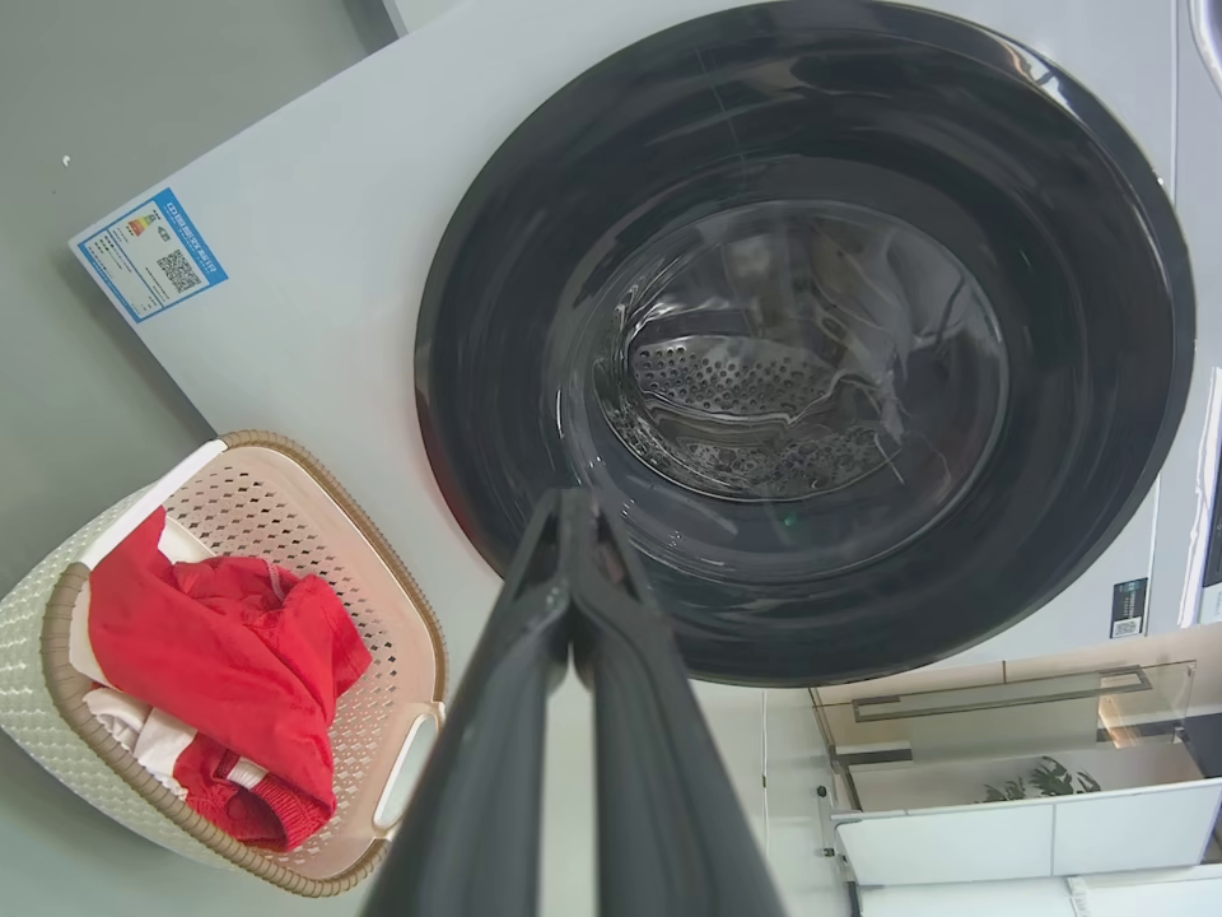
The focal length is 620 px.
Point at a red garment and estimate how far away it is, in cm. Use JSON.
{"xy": [228, 645], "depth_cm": 43.3}
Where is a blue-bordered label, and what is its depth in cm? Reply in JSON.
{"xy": [154, 263], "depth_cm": 45.9}
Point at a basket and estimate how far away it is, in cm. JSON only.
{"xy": [256, 501], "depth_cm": 48.7}
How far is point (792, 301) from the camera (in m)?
0.425
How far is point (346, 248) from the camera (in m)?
0.428
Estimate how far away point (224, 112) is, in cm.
68.3
